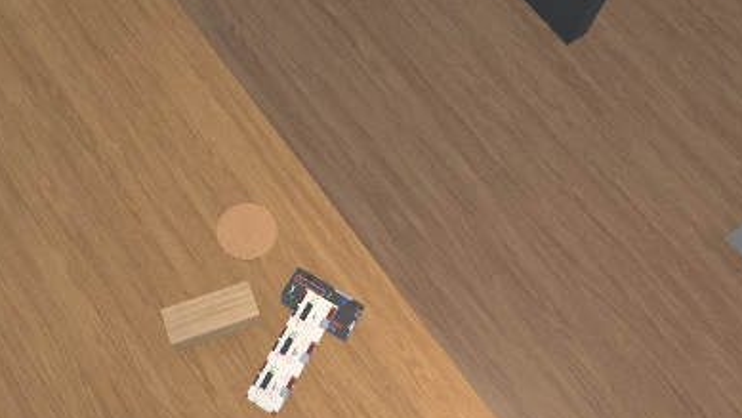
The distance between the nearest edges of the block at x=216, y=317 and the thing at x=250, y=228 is 4.9 cm.
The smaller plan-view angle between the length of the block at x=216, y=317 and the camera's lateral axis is 22 deg.
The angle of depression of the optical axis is 66 deg.
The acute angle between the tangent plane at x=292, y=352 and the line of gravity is 68 deg.
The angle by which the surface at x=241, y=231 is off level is 0 deg.
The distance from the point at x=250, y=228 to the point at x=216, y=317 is 17.3 cm.
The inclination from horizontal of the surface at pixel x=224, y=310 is 0 deg.
